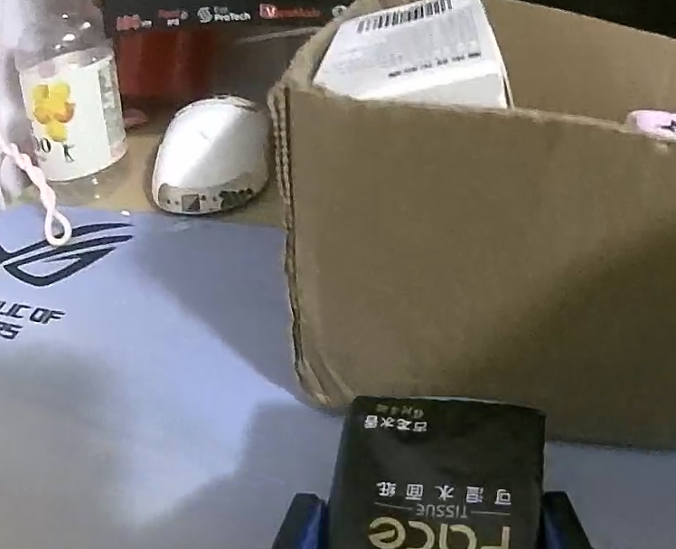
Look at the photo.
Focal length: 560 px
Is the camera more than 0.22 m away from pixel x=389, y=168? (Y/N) N
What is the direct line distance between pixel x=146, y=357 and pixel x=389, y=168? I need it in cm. 12.7 cm or so.
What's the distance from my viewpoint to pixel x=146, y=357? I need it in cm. The depth is 19.7 cm.
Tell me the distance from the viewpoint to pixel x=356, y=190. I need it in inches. Around 4.7 in.
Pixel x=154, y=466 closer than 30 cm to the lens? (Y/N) Y
